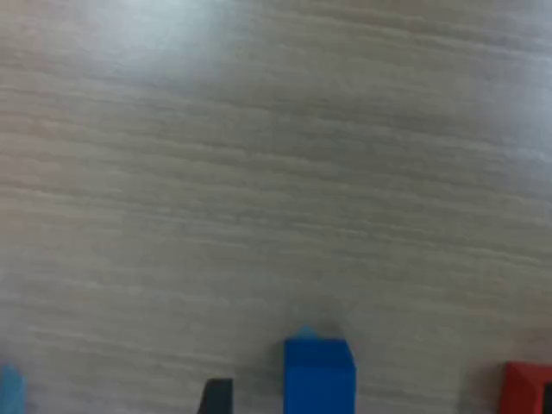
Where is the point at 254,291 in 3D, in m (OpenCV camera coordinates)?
(-0.008, 0.033, 0.213)

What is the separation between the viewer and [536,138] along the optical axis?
208 mm

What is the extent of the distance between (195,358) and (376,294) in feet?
0.256

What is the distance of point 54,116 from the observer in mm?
203

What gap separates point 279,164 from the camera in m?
0.207

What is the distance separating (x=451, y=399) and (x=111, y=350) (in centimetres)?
14.1

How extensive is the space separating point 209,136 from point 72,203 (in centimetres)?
6.0

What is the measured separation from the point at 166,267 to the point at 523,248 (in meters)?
0.143

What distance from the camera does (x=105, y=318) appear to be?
21.3 centimetres

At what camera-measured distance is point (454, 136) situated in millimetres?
207

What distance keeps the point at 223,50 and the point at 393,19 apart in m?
0.065

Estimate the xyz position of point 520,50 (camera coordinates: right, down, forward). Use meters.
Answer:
(0.094, -0.060, 0.203)

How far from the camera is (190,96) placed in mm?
203

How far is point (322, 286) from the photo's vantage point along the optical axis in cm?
21.3

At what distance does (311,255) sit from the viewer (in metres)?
0.212

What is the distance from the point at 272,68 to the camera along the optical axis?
203mm

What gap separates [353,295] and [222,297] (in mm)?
53

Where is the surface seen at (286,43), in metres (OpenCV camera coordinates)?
(0.004, -0.063, 0.202)
